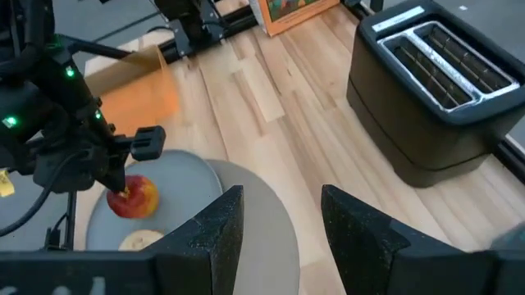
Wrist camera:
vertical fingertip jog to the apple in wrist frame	Down 16 cm
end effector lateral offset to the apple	Left 21 cm
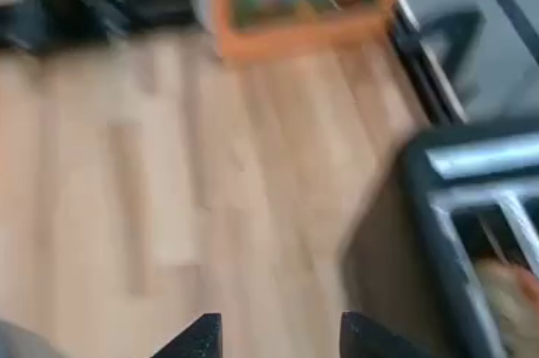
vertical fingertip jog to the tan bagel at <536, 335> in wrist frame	Down 5 cm
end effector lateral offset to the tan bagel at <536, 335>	Right 12 cm
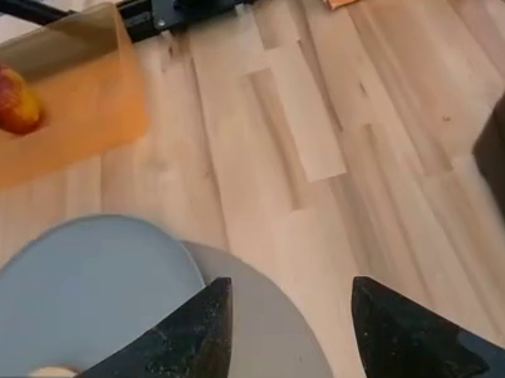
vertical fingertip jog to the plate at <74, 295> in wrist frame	Down 16 cm
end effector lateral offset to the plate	Left 20 cm
